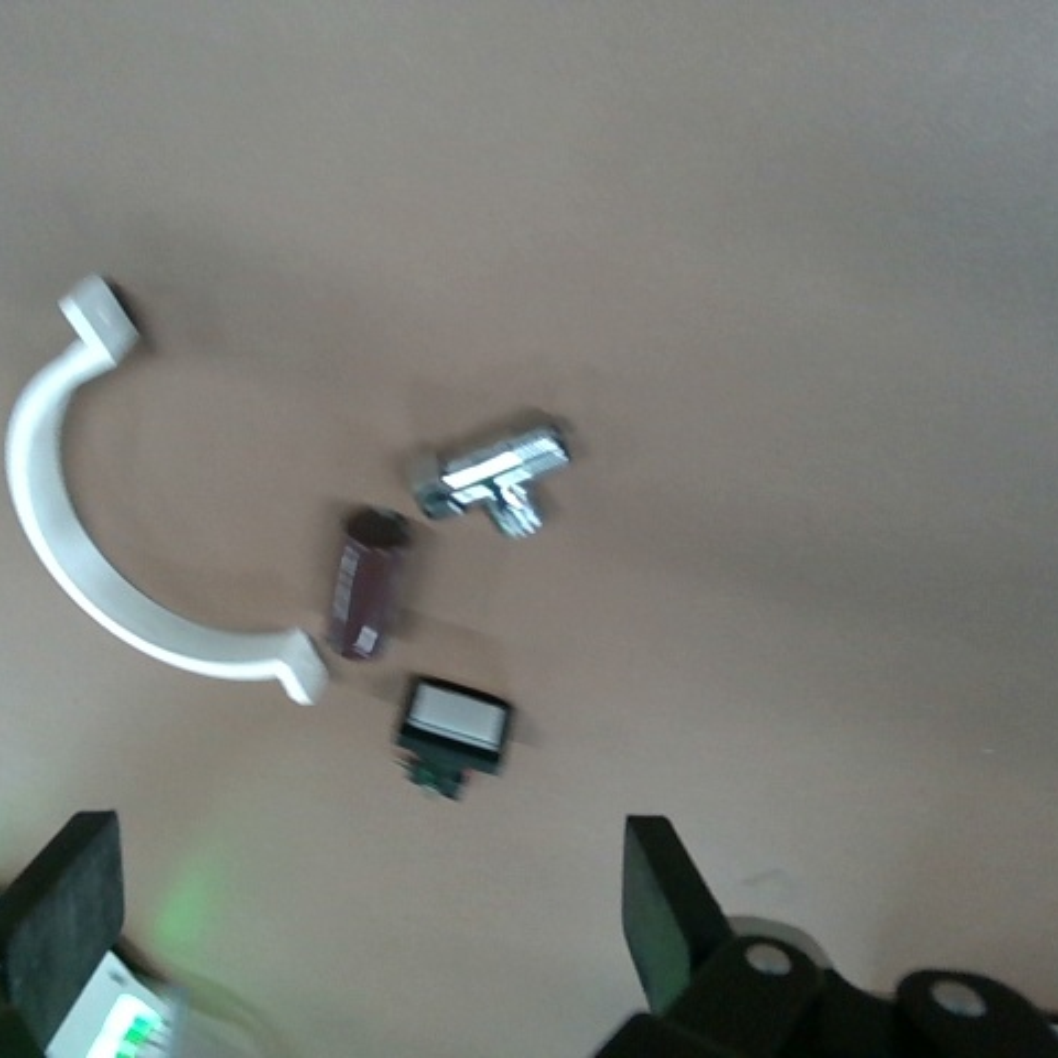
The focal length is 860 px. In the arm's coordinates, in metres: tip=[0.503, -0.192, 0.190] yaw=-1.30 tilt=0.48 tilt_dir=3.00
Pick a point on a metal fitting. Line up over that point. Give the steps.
Metal fitting: pixel (492, 472)
Going straight down, the gripper lands at: (492, 466)
Gap right in the image ≈ 0.000 m
Gap up in the image ≈ -0.002 m
Image right, in the arm's axes = (cos(yaw), sin(yaw)) = (cos(-1.30), sin(-1.30)) = (0.267, -0.964)
Image up, in the arm's axes = (-sin(yaw), cos(yaw)) = (0.964, 0.267)
Move = gap right × image right + gap up × image up = 0.000 × (0.267, -0.964) + (-0.002) × (0.964, 0.267) = (-0.002, -0.001) m
Goal = tip + move = (0.503, -0.192) + (-0.002, -0.001) = (0.501, -0.193) m
Distance to move = √((-0.002)² + (-0.001)²) = 0.002 m
Already lined up (within 0.02 m)? 0.002 < 0.02, so yes
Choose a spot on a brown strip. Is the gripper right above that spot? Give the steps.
Brown strip: pixel (366, 580)
Going straight down, the gripper lands at: (492, 466)
Gap right in the image ≈ -0.050 m
Gap up in the image ≈ -0.052 m
Image right, in the arm's axes = (cos(yaw), sin(yaw)) = (cos(-1.30), sin(-1.30)) = (0.267, -0.964)
Image up, in the arm's axes = (-sin(yaw), cos(yaw)) = (0.964, 0.267)
Move = gap right × image right + gap up × image up = -0.050 × (0.267, -0.964) + (-0.052) × (0.964, 0.267) = (-0.063, 0.034) m
Goal = tip + move = (0.503, -0.192) + (-0.063, 0.034) = (0.440, -0.158) m
Distance to move = √((-0.063)² + 0.034²) = 0.072 m
Lined up (within 0.02 m)? 0.072 ≥ 0.02, so no
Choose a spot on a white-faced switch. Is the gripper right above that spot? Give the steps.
White-faced switch: pixel (455, 732)
Going straight down, the gripper lands at: (492, 466)
Gap right in the image ≈ -0.014 m
Gap up in the image ≈ -0.129 m
Image right, in the arm's axes = (cos(yaw), sin(yaw)) = (cos(-1.30), sin(-1.30)) = (0.267, -0.964)
Image up, in the arm's axes = (-sin(yaw), cos(yaw)) = (0.964, 0.267)
Move = gap right × image right + gap up × image up = -0.014 × (0.267, -0.964) + (-0.129) × (0.964, 0.267) = (-0.128, -0.021) m
Goal = tip + move = (0.503, -0.192) + (-0.128, -0.021) = (0.375, -0.213) m
Distance to move = √((-0.128)² + (-0.021)²) = 0.130 m
Lined up (within 0.02 m)? 0.130 ≥ 0.02, so no
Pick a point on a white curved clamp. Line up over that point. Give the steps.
White curved clamp: pixel (82, 560)
Going straight down, the gripper lands at: (492, 466)
Gap right in the image ≈ -0.190 m
Gap up in the image ≈ -0.065 m
Image right, in the arm's axes = (cos(yaw), sin(yaw)) = (cos(-1.30), sin(-1.30)) = (0.267, -0.964)
Image up, in the arm's axes = (-sin(yaw), cos(yaw)) = (0.964, 0.267)
Move = gap right × image right + gap up × image up = -0.190 × (0.267, -0.964) + (-0.065) × (0.964, 0.267) = (-0.113, 0.166) m
Goal = tip + move = (0.503, -0.192) + (-0.113, 0.166) = (0.390, -0.026) m
Distance to move = √((-0.113)² + 0.166²) = 0.201 m
Already lined up (within 0.02 m)? 0.201 ≥ 0.02, so no
